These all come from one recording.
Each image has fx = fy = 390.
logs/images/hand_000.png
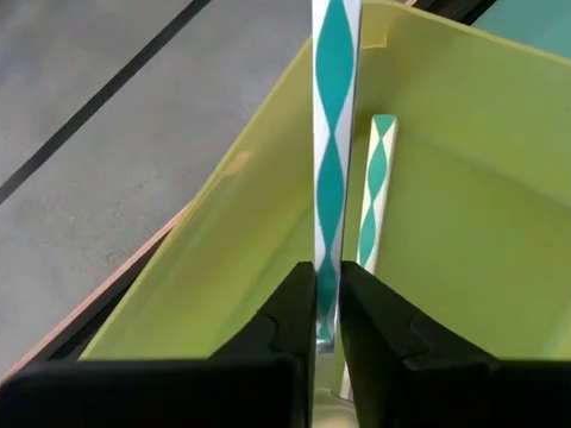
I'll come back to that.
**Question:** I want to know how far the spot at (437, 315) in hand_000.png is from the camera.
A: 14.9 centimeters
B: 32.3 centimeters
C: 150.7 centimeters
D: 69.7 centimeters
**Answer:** A

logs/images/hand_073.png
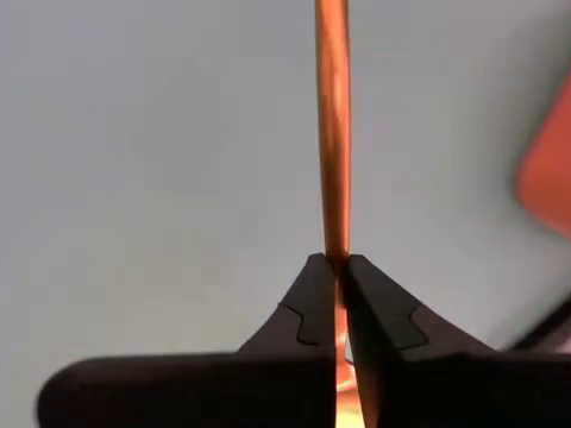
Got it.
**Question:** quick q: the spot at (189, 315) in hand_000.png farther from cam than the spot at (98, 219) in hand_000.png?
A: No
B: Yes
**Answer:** A

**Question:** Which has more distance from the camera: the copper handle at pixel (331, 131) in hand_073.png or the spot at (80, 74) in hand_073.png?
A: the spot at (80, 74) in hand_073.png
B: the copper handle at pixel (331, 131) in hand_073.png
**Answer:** A

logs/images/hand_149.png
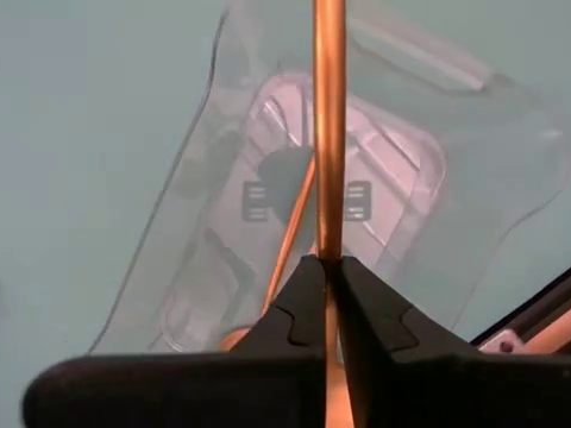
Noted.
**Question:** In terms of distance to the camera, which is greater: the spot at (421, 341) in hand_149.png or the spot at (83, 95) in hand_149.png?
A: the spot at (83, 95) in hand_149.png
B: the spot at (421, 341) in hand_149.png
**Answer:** A

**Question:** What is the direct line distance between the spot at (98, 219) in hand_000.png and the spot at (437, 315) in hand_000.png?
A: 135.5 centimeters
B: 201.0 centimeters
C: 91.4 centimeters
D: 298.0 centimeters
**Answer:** A

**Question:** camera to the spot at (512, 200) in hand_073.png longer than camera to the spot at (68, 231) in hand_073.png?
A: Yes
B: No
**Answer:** A

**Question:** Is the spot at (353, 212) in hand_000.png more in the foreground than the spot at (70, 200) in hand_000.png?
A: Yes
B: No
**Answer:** A

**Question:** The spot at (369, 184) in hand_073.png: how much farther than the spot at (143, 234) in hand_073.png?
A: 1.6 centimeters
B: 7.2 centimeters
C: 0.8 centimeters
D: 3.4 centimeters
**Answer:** D

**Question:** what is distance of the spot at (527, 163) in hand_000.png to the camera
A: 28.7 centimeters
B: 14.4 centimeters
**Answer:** B

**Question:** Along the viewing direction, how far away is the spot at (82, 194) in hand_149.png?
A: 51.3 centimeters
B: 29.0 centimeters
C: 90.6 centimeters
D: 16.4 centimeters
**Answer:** B

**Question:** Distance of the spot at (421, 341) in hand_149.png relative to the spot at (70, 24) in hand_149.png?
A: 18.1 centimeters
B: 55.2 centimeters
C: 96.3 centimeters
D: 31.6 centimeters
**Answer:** D

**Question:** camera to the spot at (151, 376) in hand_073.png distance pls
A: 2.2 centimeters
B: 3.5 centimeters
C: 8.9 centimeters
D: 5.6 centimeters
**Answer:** B

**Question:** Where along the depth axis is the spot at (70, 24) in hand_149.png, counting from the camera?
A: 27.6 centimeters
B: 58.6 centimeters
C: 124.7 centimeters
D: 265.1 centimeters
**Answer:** A

